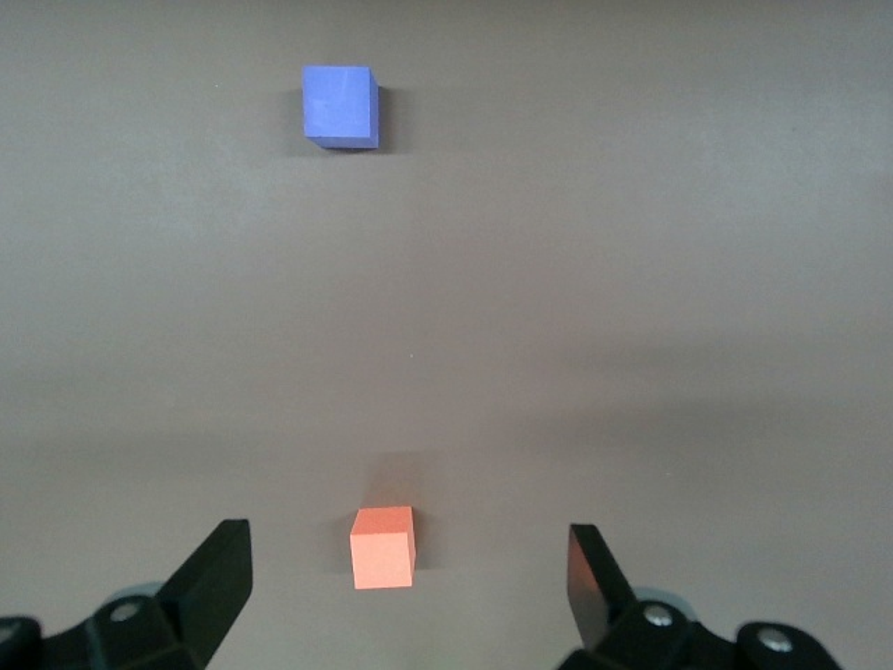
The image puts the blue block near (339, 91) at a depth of 18.5 in.
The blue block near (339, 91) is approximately 2.5 in in width.
